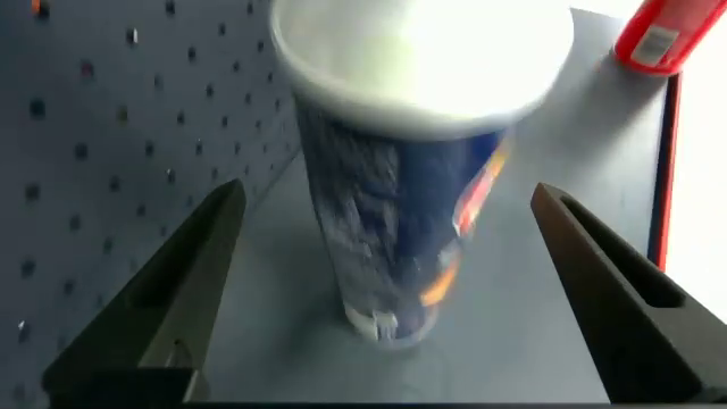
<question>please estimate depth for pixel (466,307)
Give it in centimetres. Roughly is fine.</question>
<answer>25</answer>
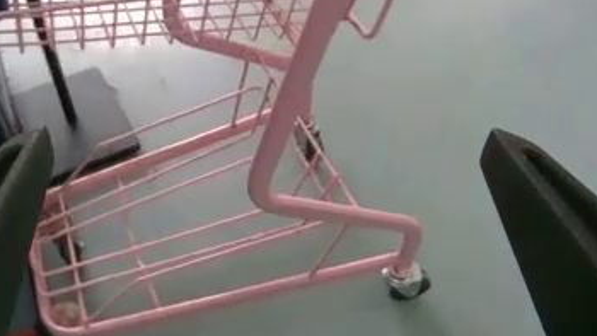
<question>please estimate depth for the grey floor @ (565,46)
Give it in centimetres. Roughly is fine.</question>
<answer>158</answer>
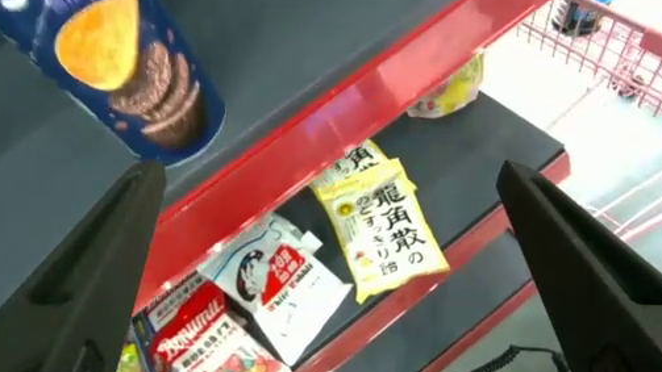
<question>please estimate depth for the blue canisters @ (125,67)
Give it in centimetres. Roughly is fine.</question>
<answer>19</answer>
